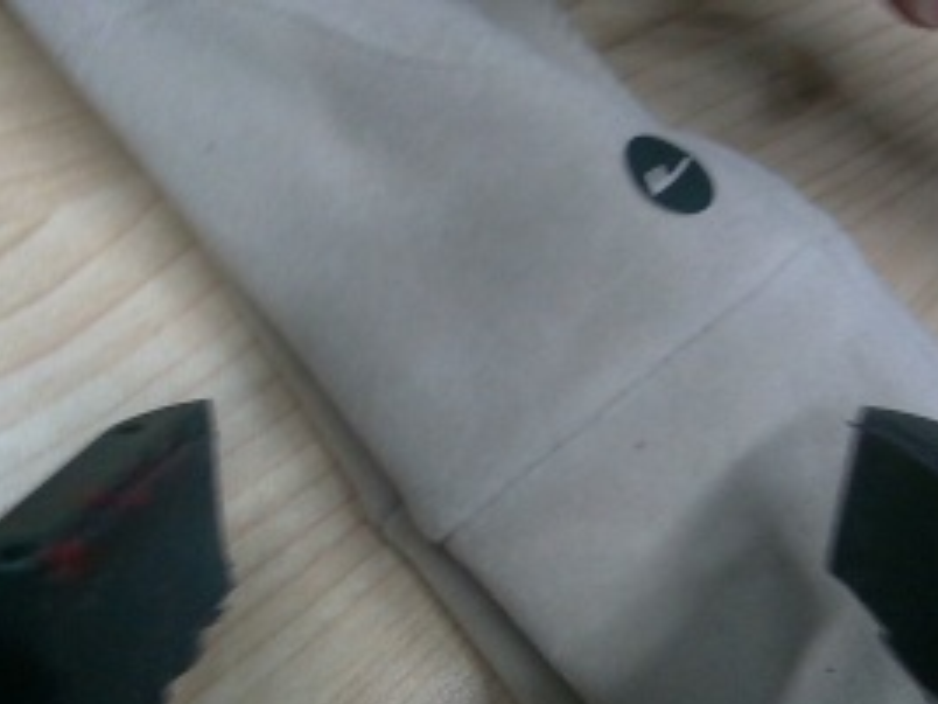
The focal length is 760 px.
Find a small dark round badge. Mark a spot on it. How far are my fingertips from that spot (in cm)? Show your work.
Where the fingertips would meet: pixel (527, 464), depth ≈ 11.2 cm
Small dark round badge: pixel (673, 180), depth ≈ 10.4 cm
Forward = object depth − fingertip depth = 10.4 − 11.2 = -0.8 cm
Right of the fingertips ≈ 1.9 cm
Down from the fingertips ≈ -4.0 cm
Straight-line distance = √(forward² + right² + down²) = √((-0.8)² + 1.9² + (-4.0)²) = 4.5 cm
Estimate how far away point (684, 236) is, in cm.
10.3
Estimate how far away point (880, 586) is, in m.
0.084
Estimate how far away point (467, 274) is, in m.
0.099
